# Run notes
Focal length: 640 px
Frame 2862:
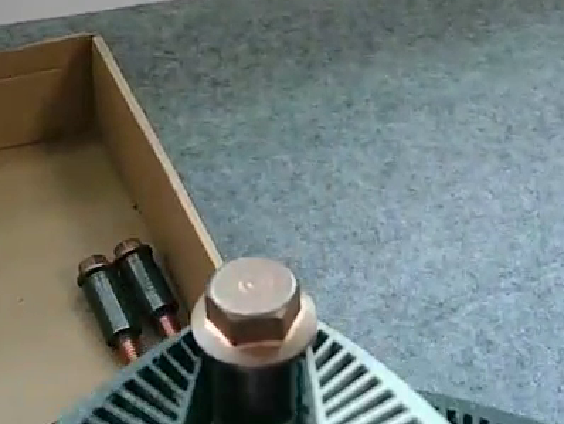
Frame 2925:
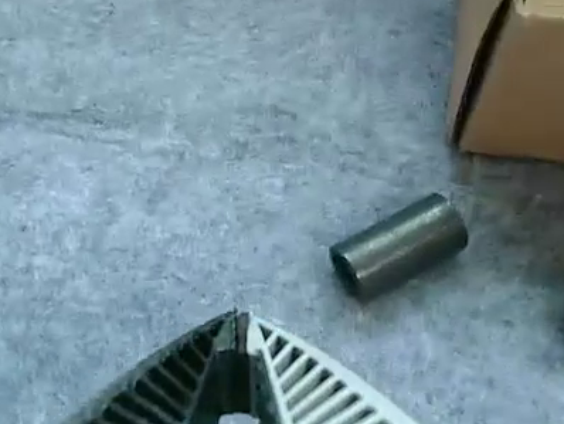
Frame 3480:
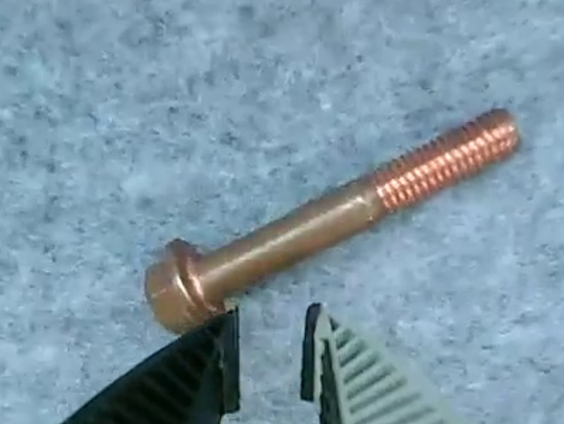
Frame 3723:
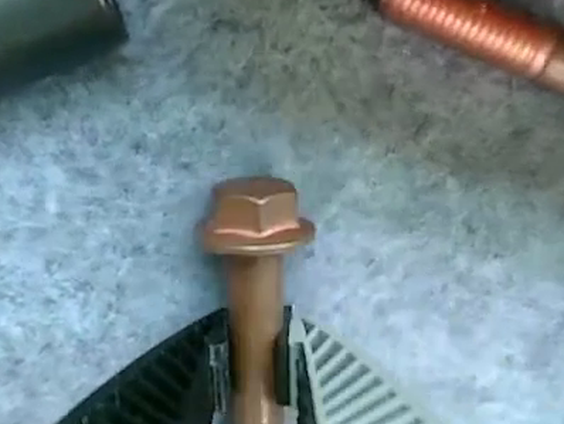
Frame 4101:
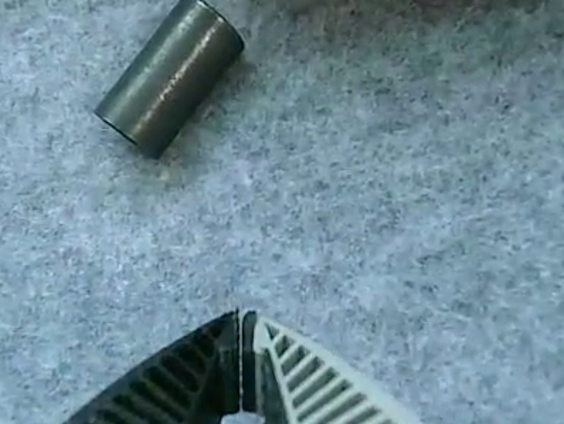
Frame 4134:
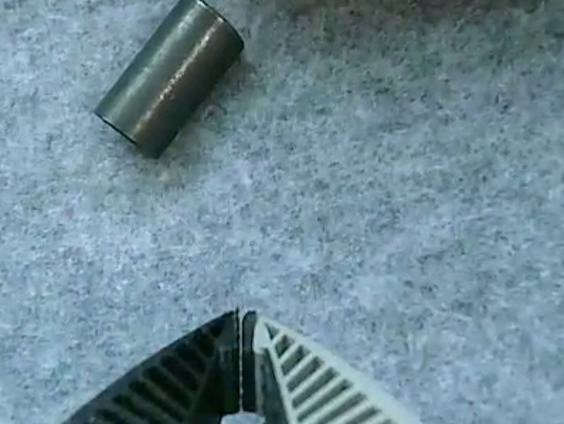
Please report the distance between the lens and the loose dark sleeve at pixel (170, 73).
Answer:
139 mm
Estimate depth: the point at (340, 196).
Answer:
143 mm
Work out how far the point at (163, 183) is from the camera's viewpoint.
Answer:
150 mm
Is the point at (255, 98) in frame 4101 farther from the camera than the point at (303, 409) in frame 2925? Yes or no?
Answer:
yes
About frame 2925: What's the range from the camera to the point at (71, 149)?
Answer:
204 mm
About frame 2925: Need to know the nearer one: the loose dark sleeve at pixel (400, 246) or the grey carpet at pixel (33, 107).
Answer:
the loose dark sleeve
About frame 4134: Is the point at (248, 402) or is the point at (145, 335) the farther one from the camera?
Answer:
the point at (145, 335)
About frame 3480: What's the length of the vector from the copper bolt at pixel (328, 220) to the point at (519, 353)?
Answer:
54 mm
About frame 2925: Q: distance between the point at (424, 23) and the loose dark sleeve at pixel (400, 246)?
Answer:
93 mm
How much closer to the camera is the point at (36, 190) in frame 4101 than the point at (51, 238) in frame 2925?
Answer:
35 mm
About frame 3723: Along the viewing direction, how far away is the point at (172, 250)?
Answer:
114 mm
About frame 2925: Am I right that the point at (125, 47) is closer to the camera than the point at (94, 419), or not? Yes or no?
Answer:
no
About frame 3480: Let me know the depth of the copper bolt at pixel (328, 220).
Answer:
121 mm
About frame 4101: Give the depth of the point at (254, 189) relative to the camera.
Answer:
147 mm
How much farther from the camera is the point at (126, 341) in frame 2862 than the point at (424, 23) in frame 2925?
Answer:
69 mm
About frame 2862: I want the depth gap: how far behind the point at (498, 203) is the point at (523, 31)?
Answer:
129 mm
